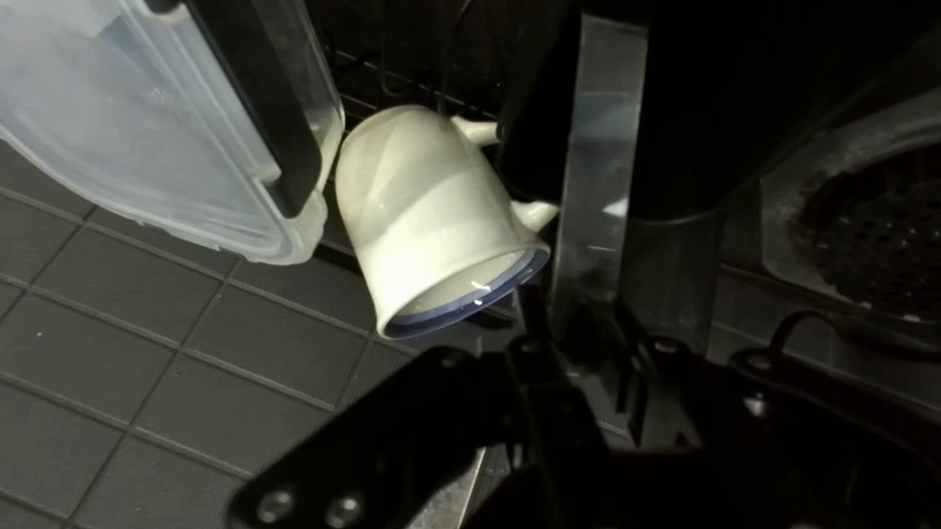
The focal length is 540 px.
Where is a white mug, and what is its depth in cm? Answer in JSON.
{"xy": [434, 204], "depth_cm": 23.4}
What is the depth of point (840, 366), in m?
0.371
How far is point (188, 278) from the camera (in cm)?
33.3
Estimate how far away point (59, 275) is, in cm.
32.2
